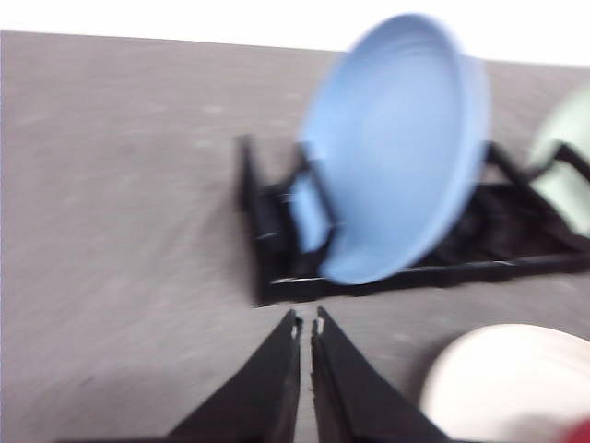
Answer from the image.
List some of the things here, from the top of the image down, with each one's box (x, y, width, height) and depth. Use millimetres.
- blue plate: [290, 15, 198, 269], 326 mm
- pale green plate: [530, 84, 60, 153], 439 mm
- black dish rack: [238, 136, 352, 169], 411 mm
- white plate: [420, 325, 170, 118], 302 mm

